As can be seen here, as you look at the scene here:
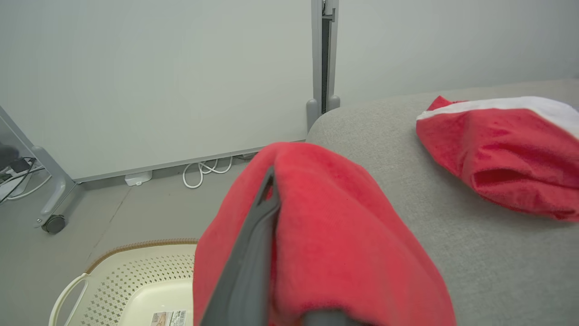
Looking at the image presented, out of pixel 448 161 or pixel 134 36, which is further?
pixel 134 36

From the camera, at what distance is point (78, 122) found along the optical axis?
0.685 meters

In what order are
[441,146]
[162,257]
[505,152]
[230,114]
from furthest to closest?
[230,114] → [162,257] → [441,146] → [505,152]

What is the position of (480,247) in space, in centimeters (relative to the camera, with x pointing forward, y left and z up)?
(20.1, -18.3, -8.1)

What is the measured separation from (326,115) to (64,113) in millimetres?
803

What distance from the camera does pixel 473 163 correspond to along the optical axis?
0.186m

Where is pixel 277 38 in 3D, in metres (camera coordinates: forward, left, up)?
(0.629, 0.028, 0.353)

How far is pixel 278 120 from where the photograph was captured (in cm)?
79.3

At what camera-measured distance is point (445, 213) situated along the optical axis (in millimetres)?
233

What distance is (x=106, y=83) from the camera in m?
0.628

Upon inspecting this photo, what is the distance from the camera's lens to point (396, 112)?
16.14 inches

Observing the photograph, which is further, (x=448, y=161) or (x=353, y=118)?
(x=353, y=118)

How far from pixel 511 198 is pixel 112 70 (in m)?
0.864

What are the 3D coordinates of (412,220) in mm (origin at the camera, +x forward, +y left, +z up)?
(238, -136, -64)

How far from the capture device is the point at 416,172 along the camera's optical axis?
0.283m

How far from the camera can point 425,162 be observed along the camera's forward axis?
0.291 m

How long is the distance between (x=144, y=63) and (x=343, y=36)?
57.9 centimetres

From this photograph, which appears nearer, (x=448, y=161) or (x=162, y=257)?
(x=448, y=161)

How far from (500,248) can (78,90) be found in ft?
3.171

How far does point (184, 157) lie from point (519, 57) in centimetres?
127.9

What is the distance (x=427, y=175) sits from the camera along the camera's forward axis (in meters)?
0.275

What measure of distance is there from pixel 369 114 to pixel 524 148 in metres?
0.261

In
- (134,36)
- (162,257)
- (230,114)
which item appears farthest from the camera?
(230,114)
